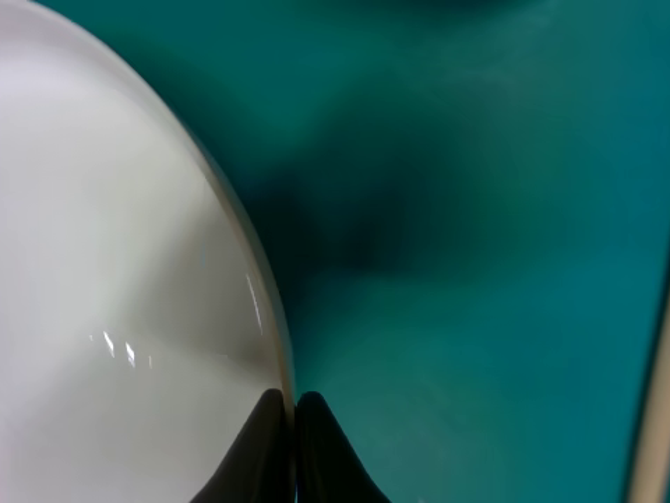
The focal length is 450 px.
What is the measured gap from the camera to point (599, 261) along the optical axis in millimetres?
123

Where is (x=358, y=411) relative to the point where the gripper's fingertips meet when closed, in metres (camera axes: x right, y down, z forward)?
(0.016, 0.015, 0.047)

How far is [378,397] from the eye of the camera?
0.14 metres

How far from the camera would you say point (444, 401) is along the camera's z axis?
136 millimetres

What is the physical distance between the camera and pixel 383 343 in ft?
0.45

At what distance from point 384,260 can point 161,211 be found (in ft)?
0.22

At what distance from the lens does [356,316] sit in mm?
136

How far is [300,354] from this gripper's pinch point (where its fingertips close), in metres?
0.05

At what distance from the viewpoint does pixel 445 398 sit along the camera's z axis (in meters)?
0.14

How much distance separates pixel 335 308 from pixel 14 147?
113 millimetres

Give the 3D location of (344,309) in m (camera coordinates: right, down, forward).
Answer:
(0.002, 0.017, 0.136)

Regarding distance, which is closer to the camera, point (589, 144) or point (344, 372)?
point (589, 144)

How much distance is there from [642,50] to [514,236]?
51 millimetres

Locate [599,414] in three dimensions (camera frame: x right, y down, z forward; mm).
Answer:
(72, 44, 130)

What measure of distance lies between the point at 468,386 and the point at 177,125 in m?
0.11

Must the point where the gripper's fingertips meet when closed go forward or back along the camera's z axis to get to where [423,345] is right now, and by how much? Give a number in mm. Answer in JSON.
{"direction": "forward", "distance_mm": 40}

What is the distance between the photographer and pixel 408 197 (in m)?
0.13

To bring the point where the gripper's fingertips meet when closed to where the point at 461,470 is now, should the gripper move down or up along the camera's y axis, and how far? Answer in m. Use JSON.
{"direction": "down", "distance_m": 0.031}

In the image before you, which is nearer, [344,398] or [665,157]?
[665,157]

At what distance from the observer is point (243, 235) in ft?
0.43

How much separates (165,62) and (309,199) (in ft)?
0.20

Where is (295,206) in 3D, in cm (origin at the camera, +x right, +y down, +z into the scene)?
(-1.2, -1.3, 13.2)

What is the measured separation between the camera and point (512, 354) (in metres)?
0.13

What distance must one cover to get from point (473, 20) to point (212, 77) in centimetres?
7.2

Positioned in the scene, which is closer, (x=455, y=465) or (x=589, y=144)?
(x=589, y=144)
